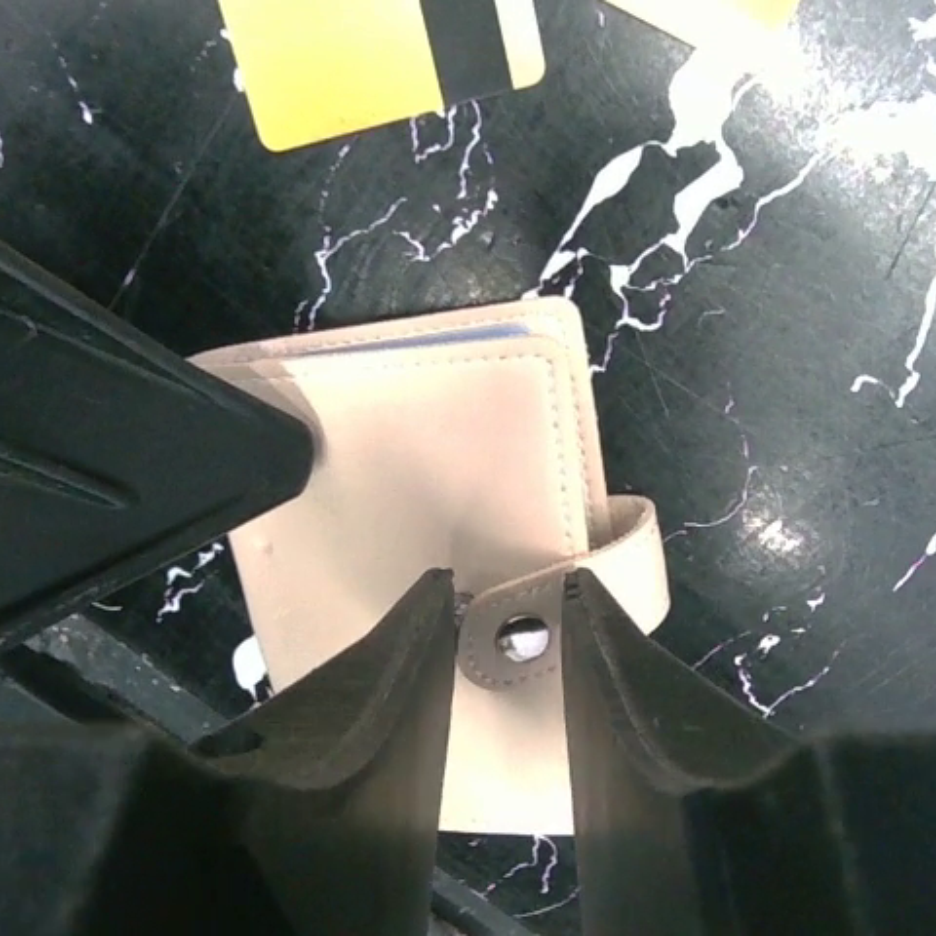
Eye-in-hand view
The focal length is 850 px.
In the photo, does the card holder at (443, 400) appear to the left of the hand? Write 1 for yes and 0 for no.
1
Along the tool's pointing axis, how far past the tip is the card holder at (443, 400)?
~24 mm
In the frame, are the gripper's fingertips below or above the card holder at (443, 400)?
below
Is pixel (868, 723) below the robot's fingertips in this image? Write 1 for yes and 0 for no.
1
